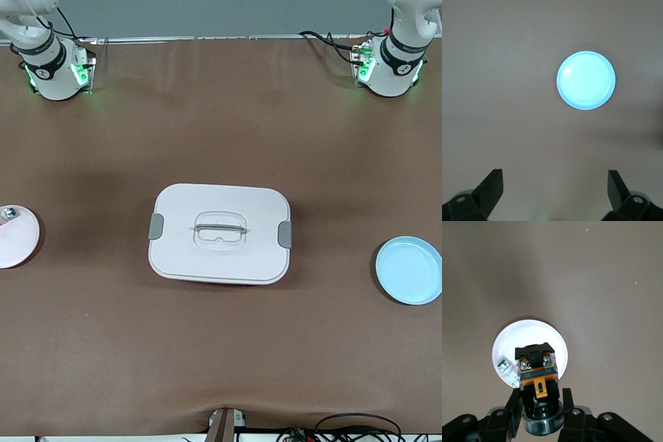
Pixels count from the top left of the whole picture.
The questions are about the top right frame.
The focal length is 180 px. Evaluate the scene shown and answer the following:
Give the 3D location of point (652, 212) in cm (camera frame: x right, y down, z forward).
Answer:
(5.7, 5.8, 9.6)

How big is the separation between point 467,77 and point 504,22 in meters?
0.229

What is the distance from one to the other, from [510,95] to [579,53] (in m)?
0.272

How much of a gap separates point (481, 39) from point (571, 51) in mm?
307

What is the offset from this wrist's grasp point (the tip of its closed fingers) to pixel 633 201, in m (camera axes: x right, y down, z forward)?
(0.045, -0.010, -0.063)

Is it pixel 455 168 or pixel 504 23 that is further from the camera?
pixel 455 168

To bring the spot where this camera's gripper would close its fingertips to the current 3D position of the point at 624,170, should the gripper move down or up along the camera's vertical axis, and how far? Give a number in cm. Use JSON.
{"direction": "down", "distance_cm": 14.7}

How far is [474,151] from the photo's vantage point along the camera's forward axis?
27.36 inches

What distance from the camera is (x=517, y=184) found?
0.688 m

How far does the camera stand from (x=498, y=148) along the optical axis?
676 mm

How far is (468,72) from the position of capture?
648 mm

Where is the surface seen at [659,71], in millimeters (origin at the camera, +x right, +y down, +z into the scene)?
(341, -125, 541)

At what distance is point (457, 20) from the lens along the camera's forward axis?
2.050 ft

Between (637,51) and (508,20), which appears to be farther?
(508,20)

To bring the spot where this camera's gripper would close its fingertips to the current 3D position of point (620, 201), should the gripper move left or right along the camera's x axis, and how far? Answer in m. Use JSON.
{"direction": "right", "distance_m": 0.042}

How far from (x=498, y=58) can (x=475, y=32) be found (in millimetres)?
112

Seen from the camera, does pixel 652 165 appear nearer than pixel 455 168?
Yes

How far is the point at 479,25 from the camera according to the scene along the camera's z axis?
0.616m

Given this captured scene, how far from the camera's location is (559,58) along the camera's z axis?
58.8 cm

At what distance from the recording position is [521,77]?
2.031 feet

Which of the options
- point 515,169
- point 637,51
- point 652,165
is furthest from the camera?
point 515,169

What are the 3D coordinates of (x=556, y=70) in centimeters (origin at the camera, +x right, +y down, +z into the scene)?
(1.4, -13.4, 59.6)

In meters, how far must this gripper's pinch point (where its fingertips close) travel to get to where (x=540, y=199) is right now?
0.591

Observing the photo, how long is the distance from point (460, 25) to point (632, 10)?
0.563 meters

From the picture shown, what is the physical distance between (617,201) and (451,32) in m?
0.723

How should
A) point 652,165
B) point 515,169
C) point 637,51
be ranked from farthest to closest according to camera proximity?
point 515,169 > point 652,165 > point 637,51

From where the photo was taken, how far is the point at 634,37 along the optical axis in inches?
21.19
